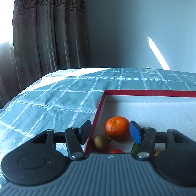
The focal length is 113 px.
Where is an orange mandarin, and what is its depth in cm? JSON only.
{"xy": [117, 128], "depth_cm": 17.4}
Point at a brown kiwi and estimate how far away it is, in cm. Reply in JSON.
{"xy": [100, 142], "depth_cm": 15.3}
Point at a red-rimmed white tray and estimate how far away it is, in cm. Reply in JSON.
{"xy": [153, 92], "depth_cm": 27.3}
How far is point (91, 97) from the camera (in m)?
0.319
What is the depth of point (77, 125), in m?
0.224
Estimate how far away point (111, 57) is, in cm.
115.4
